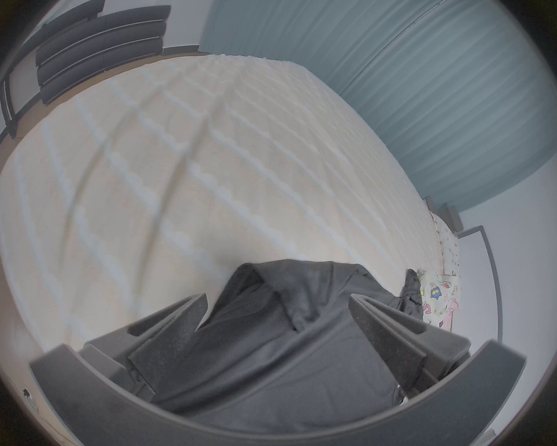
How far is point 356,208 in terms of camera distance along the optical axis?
1.071ft

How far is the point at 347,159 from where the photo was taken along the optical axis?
0.40m

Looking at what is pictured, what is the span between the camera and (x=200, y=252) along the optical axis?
0.15m

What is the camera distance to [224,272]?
15.6 cm

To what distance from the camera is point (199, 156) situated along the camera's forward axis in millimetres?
185

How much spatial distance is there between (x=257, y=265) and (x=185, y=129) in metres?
0.22

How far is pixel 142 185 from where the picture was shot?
135 mm

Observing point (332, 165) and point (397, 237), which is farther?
point (397, 237)

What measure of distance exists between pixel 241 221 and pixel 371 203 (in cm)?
35.9

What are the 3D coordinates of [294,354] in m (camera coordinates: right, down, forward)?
(0.020, 0.159, 0.153)

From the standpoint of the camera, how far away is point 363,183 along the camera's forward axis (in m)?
0.39

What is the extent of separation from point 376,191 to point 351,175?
0.447ft

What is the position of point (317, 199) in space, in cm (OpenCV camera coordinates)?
(7.0, -4.2, 26.8)

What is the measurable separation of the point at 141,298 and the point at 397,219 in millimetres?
660

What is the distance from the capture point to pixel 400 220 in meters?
0.48

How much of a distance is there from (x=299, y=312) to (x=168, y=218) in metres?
0.19

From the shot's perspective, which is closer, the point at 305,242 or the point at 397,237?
the point at 305,242

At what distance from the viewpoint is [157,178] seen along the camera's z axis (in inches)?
5.78

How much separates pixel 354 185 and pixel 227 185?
313mm

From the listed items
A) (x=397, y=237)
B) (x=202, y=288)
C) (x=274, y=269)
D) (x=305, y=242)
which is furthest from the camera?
(x=397, y=237)

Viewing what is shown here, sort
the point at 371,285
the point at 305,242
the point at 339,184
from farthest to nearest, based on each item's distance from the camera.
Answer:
the point at 339,184
the point at 371,285
the point at 305,242

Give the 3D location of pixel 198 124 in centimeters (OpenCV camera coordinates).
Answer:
(-12.3, -15.2, 19.7)
